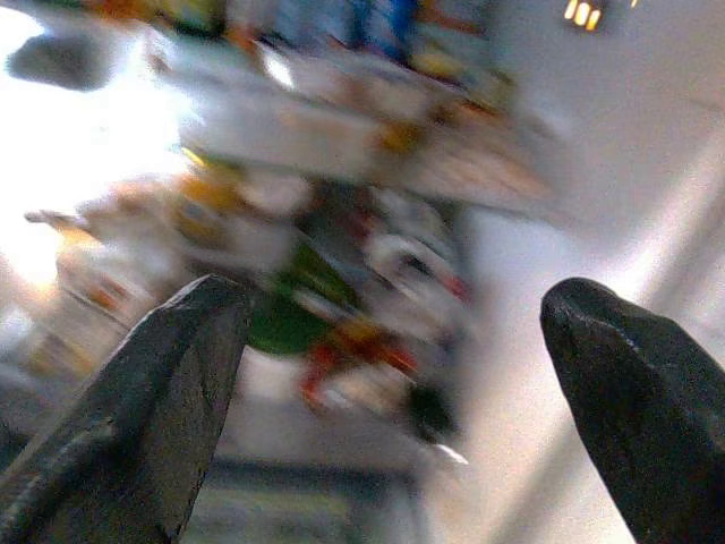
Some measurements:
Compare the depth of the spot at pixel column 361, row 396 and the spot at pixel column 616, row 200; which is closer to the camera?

the spot at pixel column 616, row 200

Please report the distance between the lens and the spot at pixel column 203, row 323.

2.9 inches

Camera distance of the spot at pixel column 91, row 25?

13.0 inches

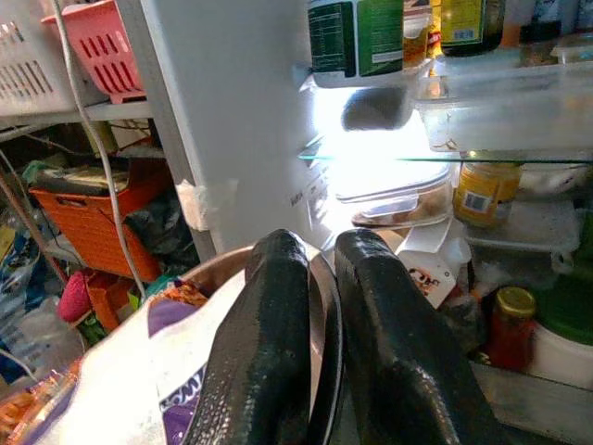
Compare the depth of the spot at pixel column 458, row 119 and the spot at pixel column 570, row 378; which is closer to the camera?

the spot at pixel column 458, row 119

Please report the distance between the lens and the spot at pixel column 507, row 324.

16.4 inches

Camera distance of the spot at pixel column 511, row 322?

16.3 inches

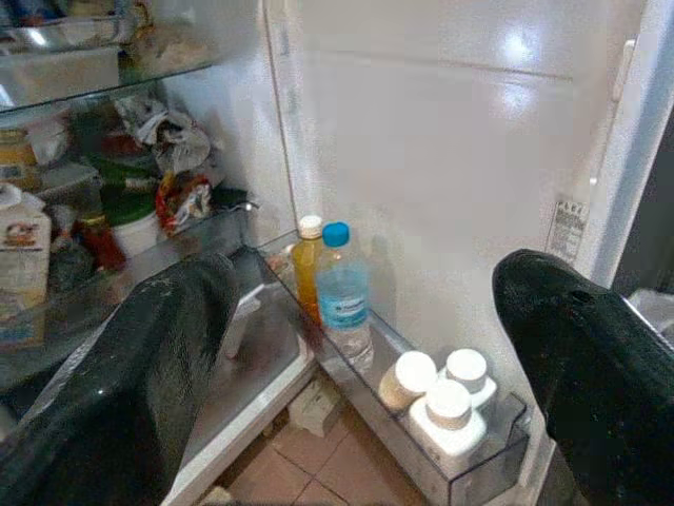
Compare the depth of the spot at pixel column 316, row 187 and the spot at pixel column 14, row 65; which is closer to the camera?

the spot at pixel column 14, row 65

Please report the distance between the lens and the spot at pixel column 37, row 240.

22.0 inches

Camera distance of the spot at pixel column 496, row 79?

13.0 inches

